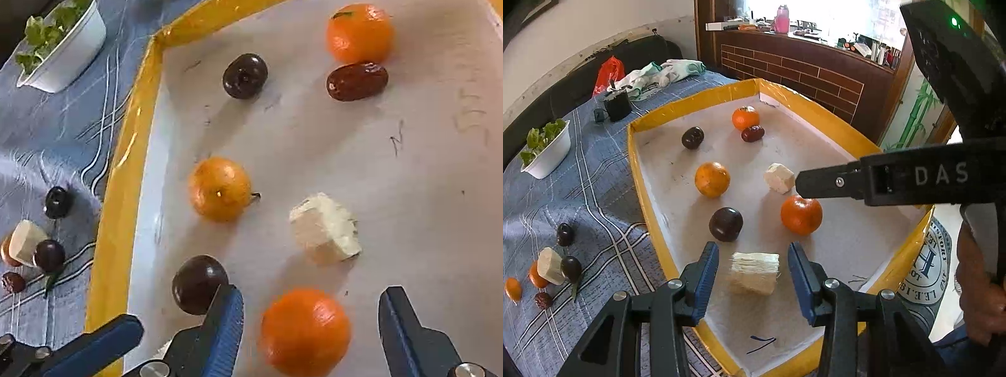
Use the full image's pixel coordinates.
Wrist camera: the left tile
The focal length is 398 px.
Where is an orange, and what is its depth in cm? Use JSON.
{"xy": [306, 332], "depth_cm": 13.5}
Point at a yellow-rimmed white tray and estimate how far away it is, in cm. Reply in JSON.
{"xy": [120, 167], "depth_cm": 22.3}
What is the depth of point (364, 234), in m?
0.175
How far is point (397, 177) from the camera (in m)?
0.179
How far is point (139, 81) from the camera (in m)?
0.252
